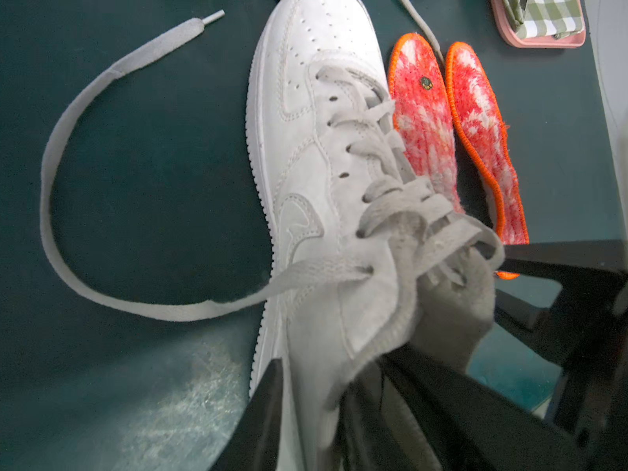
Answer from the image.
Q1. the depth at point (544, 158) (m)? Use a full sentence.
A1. The distance from the camera to point (544, 158) is 0.334 meters.

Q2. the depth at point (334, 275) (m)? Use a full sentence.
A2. The distance from the camera to point (334, 275) is 0.087 meters.

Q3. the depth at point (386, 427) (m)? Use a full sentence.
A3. The distance from the camera to point (386, 427) is 0.067 meters.

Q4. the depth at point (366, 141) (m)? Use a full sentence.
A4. The distance from the camera to point (366, 141) is 0.120 meters.

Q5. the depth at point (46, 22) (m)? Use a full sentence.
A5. The distance from the camera to point (46, 22) is 0.129 meters.

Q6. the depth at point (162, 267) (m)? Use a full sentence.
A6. The distance from the camera to point (162, 267) is 0.144 meters.

